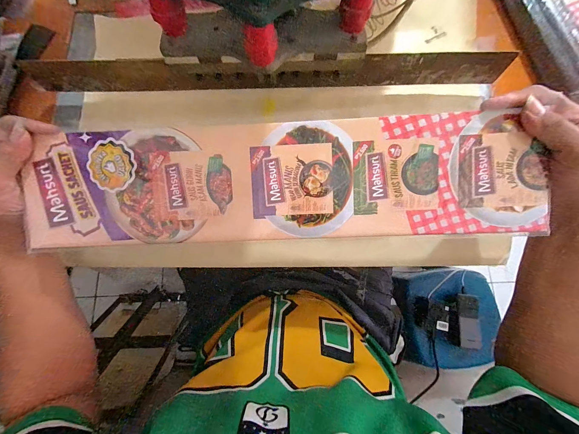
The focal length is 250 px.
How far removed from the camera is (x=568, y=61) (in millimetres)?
389

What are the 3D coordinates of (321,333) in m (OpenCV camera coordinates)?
(0.046, 0.167, 0.357)

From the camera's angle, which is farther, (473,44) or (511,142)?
(473,44)

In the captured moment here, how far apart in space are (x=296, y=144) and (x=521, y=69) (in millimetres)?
498

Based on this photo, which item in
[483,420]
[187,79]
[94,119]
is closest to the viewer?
[483,420]

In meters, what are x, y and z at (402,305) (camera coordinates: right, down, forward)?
(0.326, 0.255, 0.717)

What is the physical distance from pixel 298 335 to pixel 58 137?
14.74 inches

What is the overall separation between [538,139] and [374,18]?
0.243 meters

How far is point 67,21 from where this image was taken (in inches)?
19.57

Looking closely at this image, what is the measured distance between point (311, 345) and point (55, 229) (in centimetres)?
34.2

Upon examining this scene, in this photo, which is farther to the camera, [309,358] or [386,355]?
[386,355]

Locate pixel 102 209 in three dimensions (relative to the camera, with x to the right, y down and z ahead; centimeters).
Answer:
(-20.8, -0.9, 27.7)

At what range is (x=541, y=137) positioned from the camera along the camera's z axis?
24.2cm

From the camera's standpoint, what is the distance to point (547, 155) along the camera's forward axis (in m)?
0.247

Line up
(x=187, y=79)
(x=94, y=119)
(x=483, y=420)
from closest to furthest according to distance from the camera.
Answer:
(x=483, y=420) → (x=187, y=79) → (x=94, y=119)

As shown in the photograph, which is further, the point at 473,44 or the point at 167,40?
the point at 473,44

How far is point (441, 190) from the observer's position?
0.854 ft

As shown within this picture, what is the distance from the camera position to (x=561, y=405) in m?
0.263

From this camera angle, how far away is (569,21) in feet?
1.277

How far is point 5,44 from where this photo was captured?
16.60 inches

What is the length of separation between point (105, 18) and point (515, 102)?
64.3 centimetres

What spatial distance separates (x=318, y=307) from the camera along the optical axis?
1.332 ft

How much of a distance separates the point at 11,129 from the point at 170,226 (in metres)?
0.184
